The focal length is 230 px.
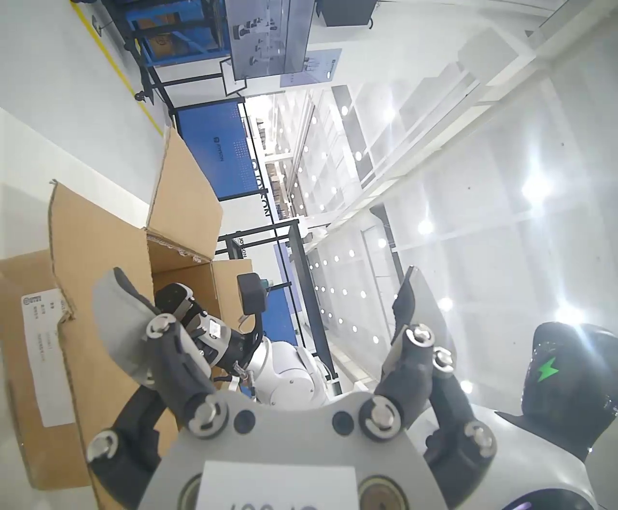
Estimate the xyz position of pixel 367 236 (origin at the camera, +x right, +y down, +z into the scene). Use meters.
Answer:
(1.830, -0.561, 5.933)

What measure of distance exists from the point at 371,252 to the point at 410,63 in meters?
3.955

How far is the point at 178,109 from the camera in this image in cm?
294.0

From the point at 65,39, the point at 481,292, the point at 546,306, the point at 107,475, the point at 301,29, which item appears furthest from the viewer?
the point at 481,292

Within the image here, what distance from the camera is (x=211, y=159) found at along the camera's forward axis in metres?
2.921

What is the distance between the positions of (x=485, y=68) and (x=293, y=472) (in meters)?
3.551

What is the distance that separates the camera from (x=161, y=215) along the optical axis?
26.4cm

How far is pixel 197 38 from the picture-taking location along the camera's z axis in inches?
87.78

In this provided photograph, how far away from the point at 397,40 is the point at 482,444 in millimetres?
3477

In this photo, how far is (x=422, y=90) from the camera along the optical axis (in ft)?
11.919

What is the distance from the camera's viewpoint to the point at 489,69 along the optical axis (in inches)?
84.62

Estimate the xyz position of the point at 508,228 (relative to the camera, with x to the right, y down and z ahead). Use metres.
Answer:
(2.781, -0.400, 2.884)

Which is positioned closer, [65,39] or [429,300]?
[429,300]

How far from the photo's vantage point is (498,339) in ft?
11.172

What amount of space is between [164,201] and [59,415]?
255mm

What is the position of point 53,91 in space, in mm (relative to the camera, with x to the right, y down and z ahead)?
(-1233, -853, 1036)

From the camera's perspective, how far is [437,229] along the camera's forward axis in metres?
4.050

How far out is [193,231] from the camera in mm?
352

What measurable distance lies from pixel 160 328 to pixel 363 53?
11.096 feet

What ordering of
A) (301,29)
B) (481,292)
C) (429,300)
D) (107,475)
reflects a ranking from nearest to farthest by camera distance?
1. (107,475)
2. (429,300)
3. (301,29)
4. (481,292)

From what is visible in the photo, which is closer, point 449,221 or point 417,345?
point 417,345

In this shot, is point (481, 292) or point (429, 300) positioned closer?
point (429, 300)

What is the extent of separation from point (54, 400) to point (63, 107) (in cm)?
162.3
